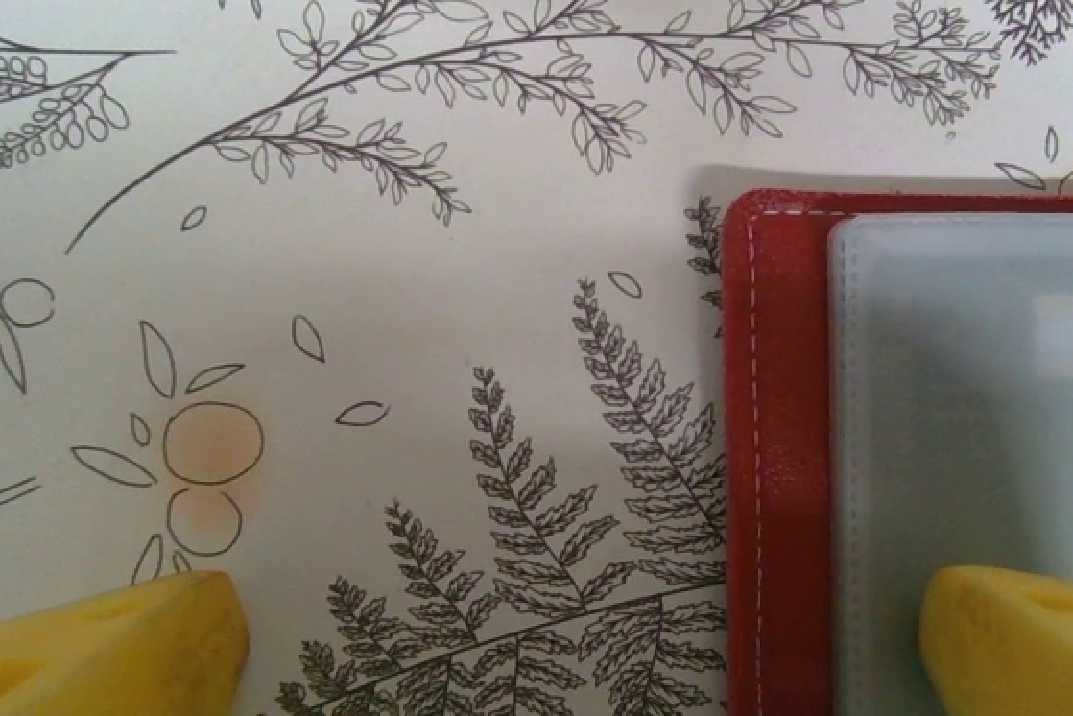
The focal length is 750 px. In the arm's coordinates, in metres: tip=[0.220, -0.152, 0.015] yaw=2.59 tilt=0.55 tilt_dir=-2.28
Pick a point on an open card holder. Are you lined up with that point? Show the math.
Open card holder: pixel (778, 498)
Spot straight below the gripper: (604, 588)
Gap right in the picture ≈ 0.022 m
Gap up in the picture ≈ 0.012 m
Picture right, in the arm's axes = (cos(yaw), sin(yaw)) = (cos(2.59), sin(2.59)) = (-0.852, 0.524)
Picture up, in the arm's axes = (-sin(yaw), cos(yaw)) = (-0.524, -0.852)
Move = gap right · picture right + gap up · picture up = 0.022 · (-0.852, 0.524) + 0.012 · (-0.524, -0.852) = (-0.025, 0.001) m
Goal = tip + move = (0.220, -0.152) + (-0.025, 0.001) = (0.195, -0.151) m
Distance to move = √((-0.025)² + 0.001²) = 0.025 m
Lined up (within 0.02 m)? 0.025 ≥ 0.02, so no
